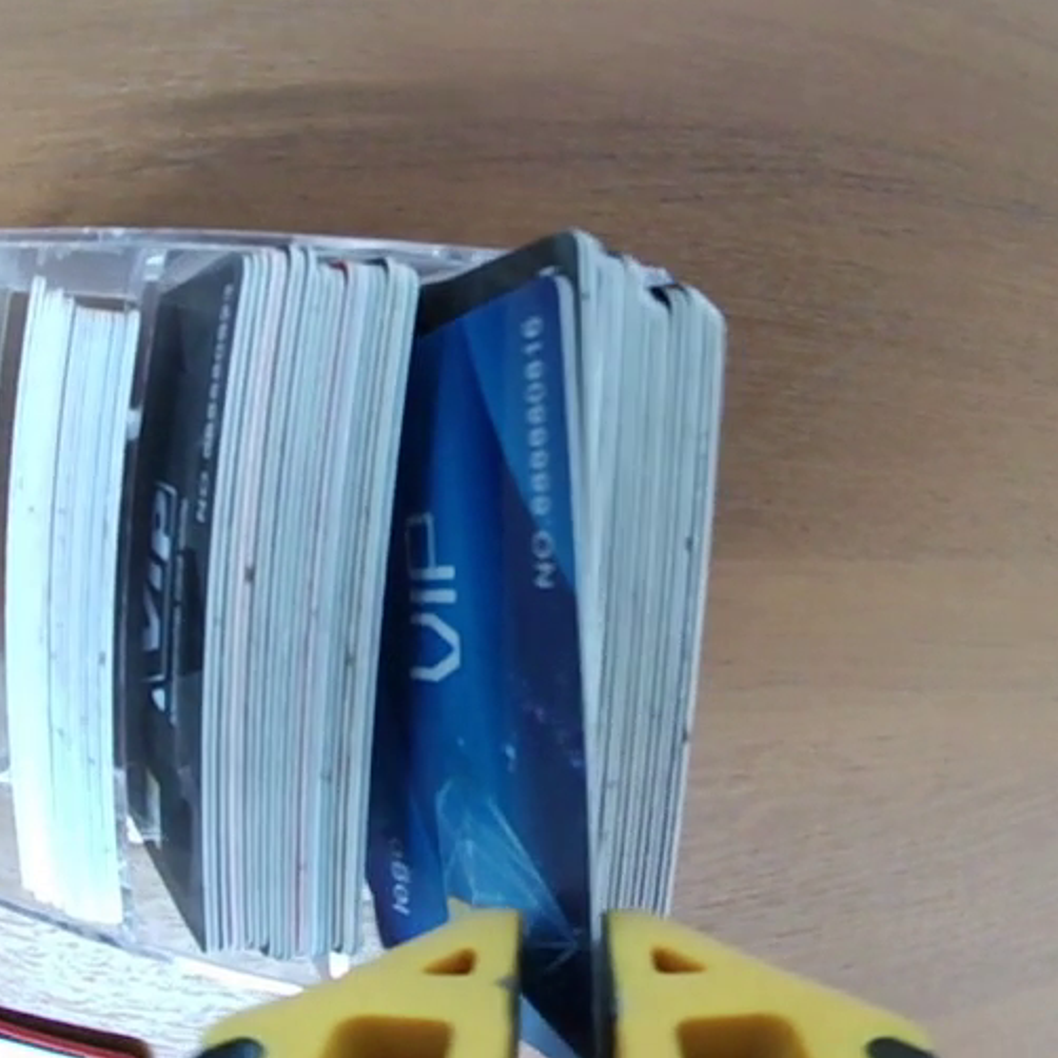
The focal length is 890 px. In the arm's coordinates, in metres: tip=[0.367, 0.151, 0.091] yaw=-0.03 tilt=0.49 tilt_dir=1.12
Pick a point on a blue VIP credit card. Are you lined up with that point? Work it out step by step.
Blue VIP credit card: at (481, 782)
Spot straight below the gripper: (516, 710)
Offset right in the picture ≈ -0.014 m
Offset up in the picture ≈ 0.017 m (measured parallel to the ground, though from here the point appears below the landing spot)
Picture right, in the arm's axes = (cos(yaw), sin(yaw)) = (cos(-0.03), sin(-0.03)) = (1.000, -0.030)
Picture up, in the arm's axes = (-sin(yaw), cos(yaw)) = (0.030, 1.000)
Move = offset right × picture right + offset up × picture up = -0.014 × (1.000, -0.030) + 0.017 × (0.030, 1.000) = (-0.013, 0.017) m
Goal = tip + move = (0.367, 0.151) + (-0.013, 0.017) = (0.354, 0.168) m
Length of the move = √((-0.013)² + 0.017²) = 0.021 m
Lined up (within 0.02 m)? 0.021 ≥ 0.02, so no
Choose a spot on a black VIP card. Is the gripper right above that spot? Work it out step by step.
Black VIP card: at (182, 422)
Spot straight below the gripper: (516, 710)
Offset right in the picture ≈ -0.048 m
Offset up in the picture ≈ 0.055 m
Picture right, in the arm's axes = (cos(yaw), sin(yaw)) = (cos(-0.03), sin(-0.03)) = (1.000, -0.030)
Picture up, in the arm's axes = (-sin(yaw), cos(yaw)) = (0.030, 1.000)
Move = offset right × picture right + offset up × picture up = -0.048 × (1.000, -0.030) + 0.055 × (0.030, 1.000) = (-0.046, 0.056) m
Goal = tip + move = (0.367, 0.151) + (-0.046, 0.056) = (0.321, 0.207) m
Length of the move = √((-0.046)² + 0.056²) = 0.072 m
Lined up (within 0.02 m)? 0.072 ≥ 0.02, so no
